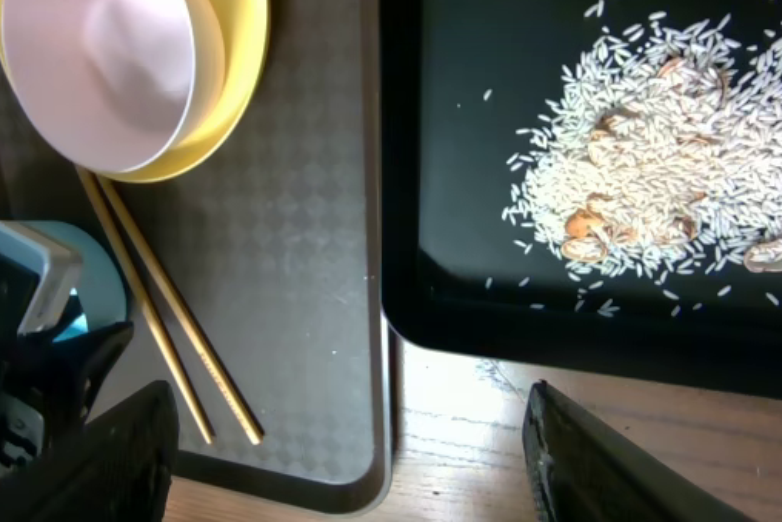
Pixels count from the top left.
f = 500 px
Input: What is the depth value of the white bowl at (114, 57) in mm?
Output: 292
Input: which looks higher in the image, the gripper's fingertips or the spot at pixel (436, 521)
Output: the gripper's fingertips
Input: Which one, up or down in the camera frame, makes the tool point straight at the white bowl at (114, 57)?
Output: up
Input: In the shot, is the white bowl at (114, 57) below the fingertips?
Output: no
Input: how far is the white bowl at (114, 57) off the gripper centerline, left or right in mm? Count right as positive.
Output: -137
